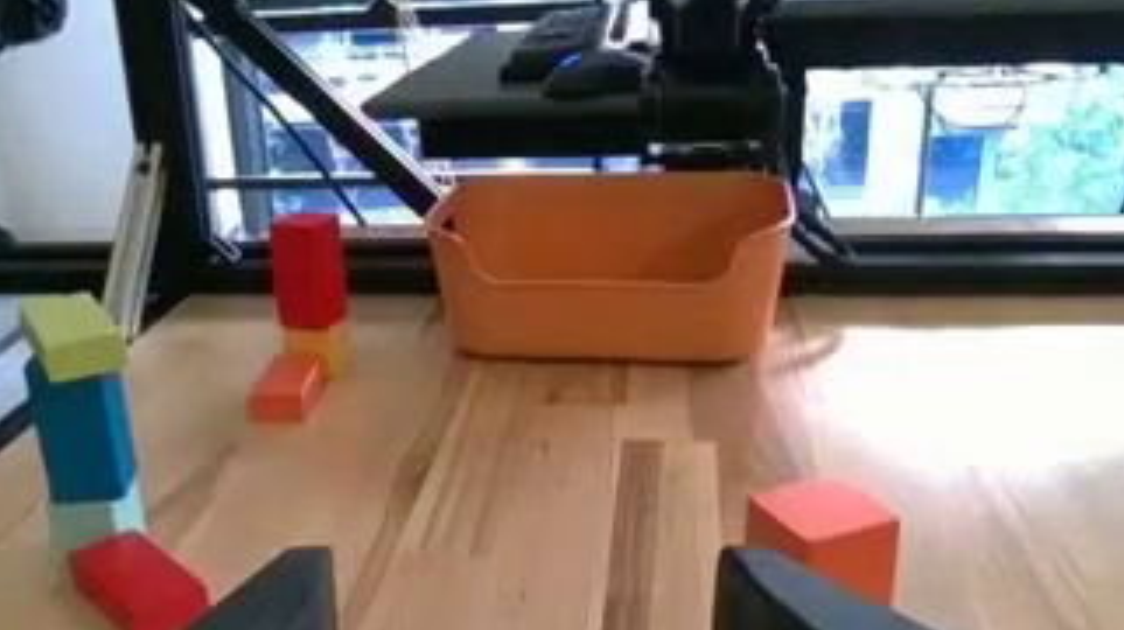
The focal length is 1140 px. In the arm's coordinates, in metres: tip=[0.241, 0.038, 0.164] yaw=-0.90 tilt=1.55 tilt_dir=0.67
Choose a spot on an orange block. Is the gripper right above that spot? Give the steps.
Orange block: at (821, 523)
Spot straight below the gripper: below the picture
Error right in the picture ≈ 0.089 m
Error up in the picture ≈ 0.180 m
Picture right, in the arm's axes = (cos(yaw), sin(yaw)) = (cos(-0.90), sin(-0.90)) = (0.622, -0.783)
Picture up, in the arm's axes = (-sin(yaw), cos(yaw)) = (0.783, 0.622)
Move = error right * picture right + error up * picture up = 0.089 * (0.622, -0.783) + 0.180 * (0.783, 0.622) = (0.196, 0.042) m
Goal = tip + move = (0.241, 0.038) + (0.196, 0.042) = (0.437, 0.080) m
Length of the move = sqrt(0.196^2 + 0.042^2) = 0.200 m
Lined up (within 0.02 m)? 0.200 >= 0.02, so no
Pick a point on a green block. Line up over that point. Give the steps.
Green block: at (75, 337)
Spot straight below the gripper: below the picture
Error right in the picture ≈ -0.147 m
Error up in the picture ≈ 0.303 m
Picture right, in the arm's axes = (cos(yaw), sin(yaw)) = (cos(-0.90), sin(-0.90)) = (0.622, -0.783)
Picture up, in the arm's axes = (-sin(yaw), cos(yaw)) = (0.783, 0.622)
Move = error right * picture right + error up * picture up = -0.147 * (0.622, -0.783) + 0.303 * (0.783, 0.622) = (0.146, 0.304) m
Goal = tip + move = (0.241, 0.038) + (0.146, 0.304) = (0.387, 0.342) m
Length of the move = sqrt(0.146^2 + 0.304^2) = 0.337 m
Lined up to begin with (within 0.02 m)? 0.337 >= 0.02, so no
